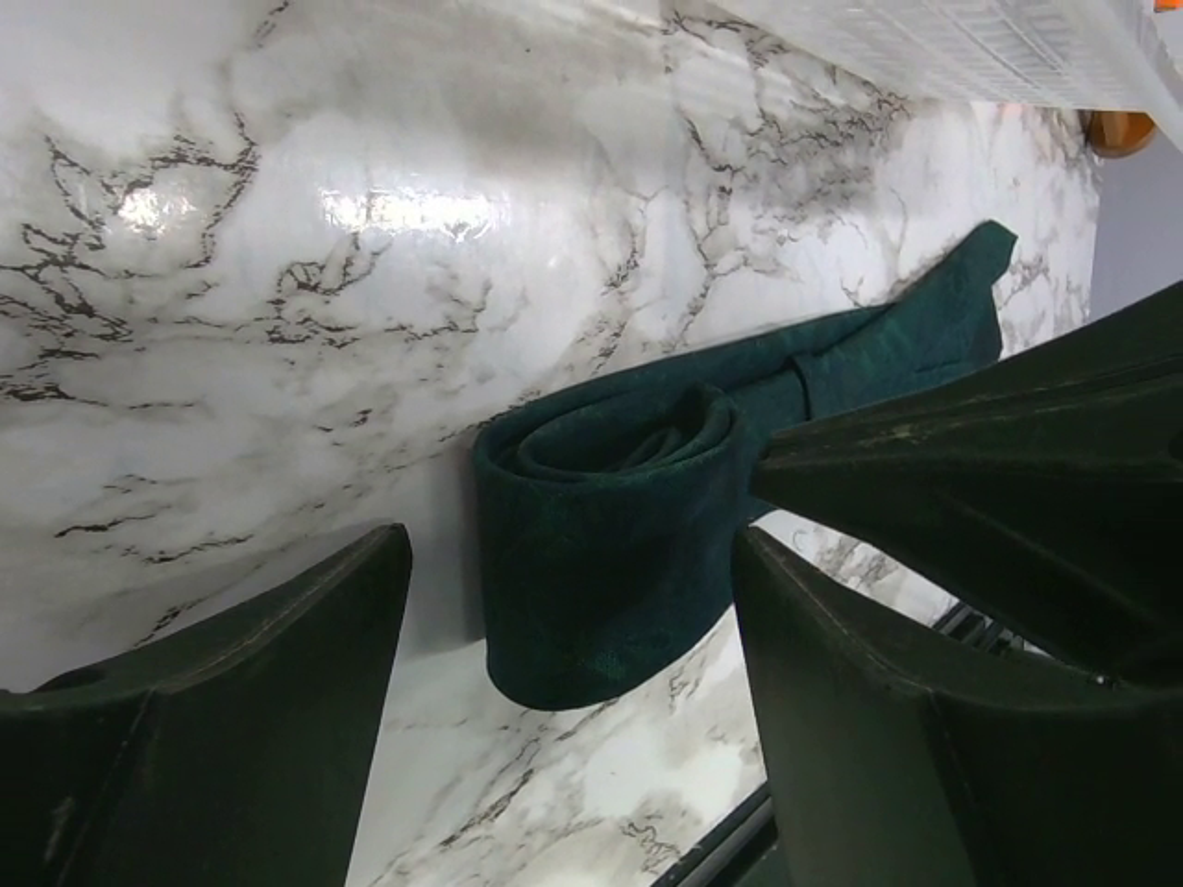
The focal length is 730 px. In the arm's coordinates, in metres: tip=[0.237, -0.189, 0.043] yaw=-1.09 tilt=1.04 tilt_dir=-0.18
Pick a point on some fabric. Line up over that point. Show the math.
Fabric: at (614, 503)
Going straight down, the gripper lands at: (565, 543)
Error right in the image ~ 0.003 m
Error up in the image ~ 0.010 m
Image right, in the arm's axes = (cos(yaw), sin(yaw)) = (cos(-1.09), sin(-1.09)) = (0.462, -0.887)
Image up, in the arm's axes = (-sin(yaw), cos(yaw)) = (0.887, 0.462)
Move = error right * image right + error up * image up = 0.003 * (0.462, -0.887) + 0.010 * (0.887, 0.462) = (0.010, 0.002) m
Goal = tip + move = (0.237, -0.189) + (0.010, 0.002) = (0.247, -0.187) m
Distance to move = sqrt(0.010**2 + 0.002**2) = 0.010 m
Lined up to begin with (within 0.02 m)? 0.010 < 0.02, so yes
